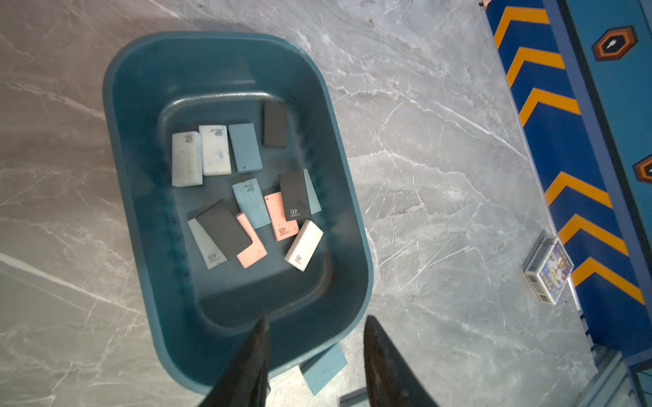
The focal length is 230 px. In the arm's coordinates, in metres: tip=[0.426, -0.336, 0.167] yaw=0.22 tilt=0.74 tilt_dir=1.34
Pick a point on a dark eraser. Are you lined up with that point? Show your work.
Dark eraser: at (216, 219)
Where the gripper would land, going straight down: (265, 280)
Gap right in the picture ≈ -0.047 m
Gap up in the picture ≈ 0.052 m
Picture right, in the arm's axes = (cos(yaw), sin(yaw)) = (cos(0.22), sin(0.22)) = (0.976, 0.218)
Picture up, in the arm's axes = (-sin(yaw), cos(yaw)) = (-0.218, 0.976)
Move = gap right × picture right + gap up × picture up = -0.047 × (0.976, 0.218) + 0.052 × (-0.218, 0.976) = (-0.057, 0.041) m
Target = tip + move = (0.426, -0.336) + (-0.057, 0.041) = (0.369, -0.295) m
Length of the move = √((-0.057)² + 0.041²) = 0.070 m
Lined up (within 0.02 m)? 0.070 ≥ 0.02, so no
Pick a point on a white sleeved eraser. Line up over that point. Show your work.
White sleeved eraser: at (186, 141)
Where the gripper would land, going straight down: (265, 280)
Gap right in the picture ≈ -0.076 m
Gap up in the picture ≈ 0.118 m
Picture right, in the arm's axes = (cos(yaw), sin(yaw)) = (cos(0.22), sin(0.22)) = (0.976, 0.218)
Picture up, in the arm's axes = (-sin(yaw), cos(yaw)) = (-0.218, 0.976)
Move = gap right × picture right + gap up × picture up = -0.076 × (0.976, 0.218) + 0.118 × (-0.218, 0.976) = (-0.100, 0.099) m
Target = tip + move = (0.426, -0.336) + (-0.100, 0.099) = (0.326, -0.237) m
Length of the move = √((-0.100)² + 0.099²) = 0.141 m
Lined up to begin with (within 0.02 m)? 0.141 ≥ 0.02, so no
